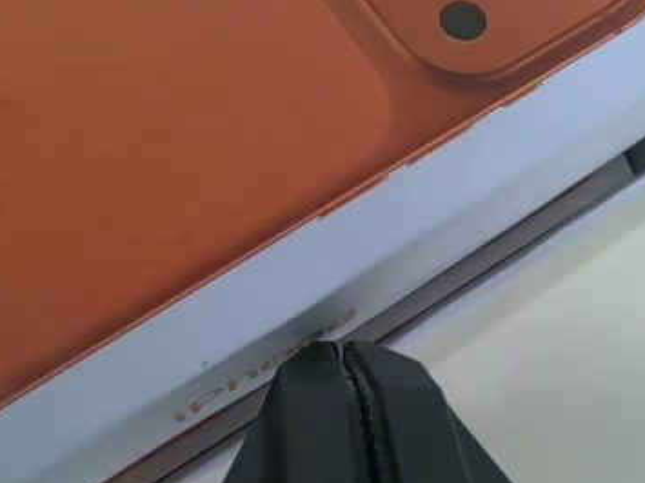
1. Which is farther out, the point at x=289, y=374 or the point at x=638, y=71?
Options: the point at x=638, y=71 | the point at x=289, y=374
the point at x=638, y=71
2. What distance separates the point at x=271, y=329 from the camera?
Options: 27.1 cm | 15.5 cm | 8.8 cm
8.8 cm
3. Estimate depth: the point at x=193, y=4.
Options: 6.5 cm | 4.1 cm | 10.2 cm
10.2 cm
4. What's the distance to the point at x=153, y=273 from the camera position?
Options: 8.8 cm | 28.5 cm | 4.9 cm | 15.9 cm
8.8 cm
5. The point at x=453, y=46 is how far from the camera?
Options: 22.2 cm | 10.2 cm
10.2 cm
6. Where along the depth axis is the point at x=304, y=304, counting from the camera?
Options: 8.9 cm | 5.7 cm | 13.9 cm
8.9 cm
